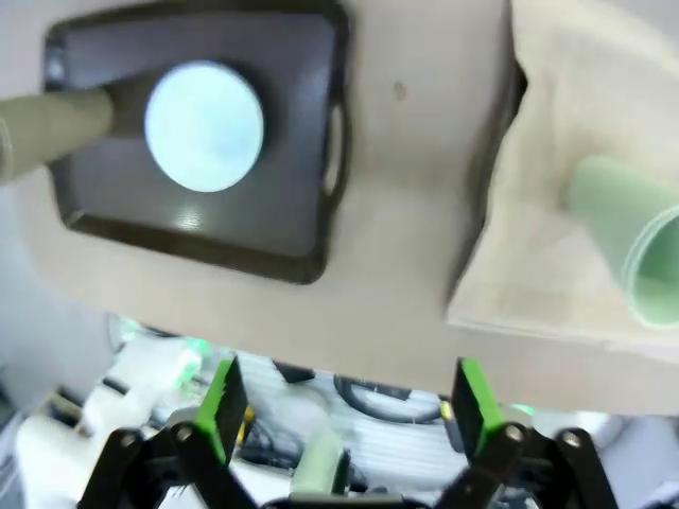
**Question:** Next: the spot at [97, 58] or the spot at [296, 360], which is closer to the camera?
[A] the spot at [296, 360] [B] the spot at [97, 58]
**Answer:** B

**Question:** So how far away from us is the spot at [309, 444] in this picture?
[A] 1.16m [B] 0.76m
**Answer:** B

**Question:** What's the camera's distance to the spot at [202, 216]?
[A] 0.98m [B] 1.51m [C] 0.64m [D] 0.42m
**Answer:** D

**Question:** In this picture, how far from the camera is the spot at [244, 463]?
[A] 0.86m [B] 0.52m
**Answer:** A

